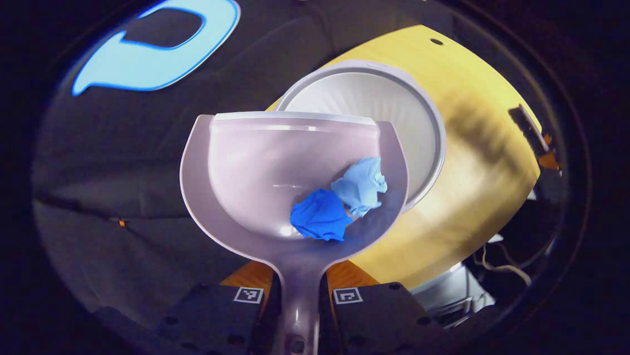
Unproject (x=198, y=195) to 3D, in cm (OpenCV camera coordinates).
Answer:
(-9.3, 1.6, 12.2)

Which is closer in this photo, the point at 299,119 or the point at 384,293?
the point at 384,293

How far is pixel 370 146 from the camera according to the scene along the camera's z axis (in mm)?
170

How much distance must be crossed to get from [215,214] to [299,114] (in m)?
0.124

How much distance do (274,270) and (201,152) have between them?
129 mm

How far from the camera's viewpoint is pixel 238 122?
151 millimetres

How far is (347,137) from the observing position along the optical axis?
16.6cm

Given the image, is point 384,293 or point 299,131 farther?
point 299,131

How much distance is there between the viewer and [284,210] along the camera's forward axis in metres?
0.150

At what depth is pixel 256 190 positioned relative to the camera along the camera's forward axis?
15.1 centimetres

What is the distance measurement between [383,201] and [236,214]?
0.431 ft

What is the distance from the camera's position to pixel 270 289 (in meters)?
0.078

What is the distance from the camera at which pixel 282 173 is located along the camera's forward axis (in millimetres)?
156

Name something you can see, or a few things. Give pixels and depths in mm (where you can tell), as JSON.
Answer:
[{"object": "white garbage bin", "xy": [388, 110]}, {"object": "mauve dustpan", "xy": [254, 173], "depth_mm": 153}, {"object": "round desktop", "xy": [477, 150]}]

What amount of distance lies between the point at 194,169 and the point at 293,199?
0.302 feet

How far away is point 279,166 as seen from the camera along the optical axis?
0.156 metres

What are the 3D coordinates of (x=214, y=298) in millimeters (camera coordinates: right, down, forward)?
(-46, 64, 56)
